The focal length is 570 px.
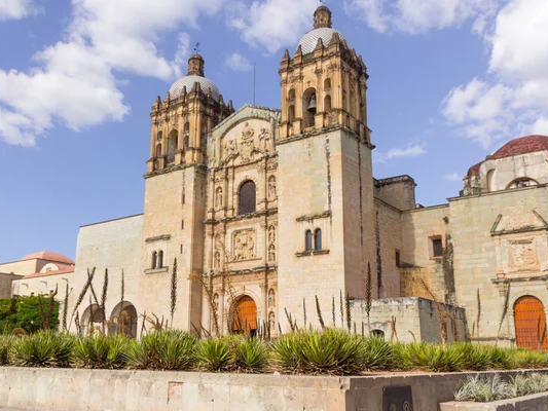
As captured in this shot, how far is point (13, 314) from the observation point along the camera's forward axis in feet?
119

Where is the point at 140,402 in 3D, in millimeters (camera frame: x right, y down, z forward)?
(-2189, 3223, 9346)

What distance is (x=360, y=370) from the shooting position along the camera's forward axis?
907 cm

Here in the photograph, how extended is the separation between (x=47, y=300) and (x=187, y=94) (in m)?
15.7

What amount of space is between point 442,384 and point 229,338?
12.0 ft

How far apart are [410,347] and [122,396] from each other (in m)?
5.57

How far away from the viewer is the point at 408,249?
94.9 ft

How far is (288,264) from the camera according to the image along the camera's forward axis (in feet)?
82.9

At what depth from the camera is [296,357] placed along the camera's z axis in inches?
342

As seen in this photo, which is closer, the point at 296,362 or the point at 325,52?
the point at 296,362

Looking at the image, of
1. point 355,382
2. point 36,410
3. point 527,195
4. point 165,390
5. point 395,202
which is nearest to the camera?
point 355,382

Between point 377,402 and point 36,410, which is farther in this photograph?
point 36,410

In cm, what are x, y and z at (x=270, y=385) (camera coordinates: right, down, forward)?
(-4, 251, 796)

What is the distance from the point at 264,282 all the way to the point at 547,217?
12638 millimetres

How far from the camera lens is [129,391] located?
9.55m

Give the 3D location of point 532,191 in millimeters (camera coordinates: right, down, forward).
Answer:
(11190, -603, 24925)

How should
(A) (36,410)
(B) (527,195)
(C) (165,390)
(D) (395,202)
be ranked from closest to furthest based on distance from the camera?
(C) (165,390)
(A) (36,410)
(B) (527,195)
(D) (395,202)

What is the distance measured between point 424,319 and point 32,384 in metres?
15.0

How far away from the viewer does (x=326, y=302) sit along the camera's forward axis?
23.7m

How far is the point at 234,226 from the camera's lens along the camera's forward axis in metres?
28.8

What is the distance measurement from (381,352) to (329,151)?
1590 cm

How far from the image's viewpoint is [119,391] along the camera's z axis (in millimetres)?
9654
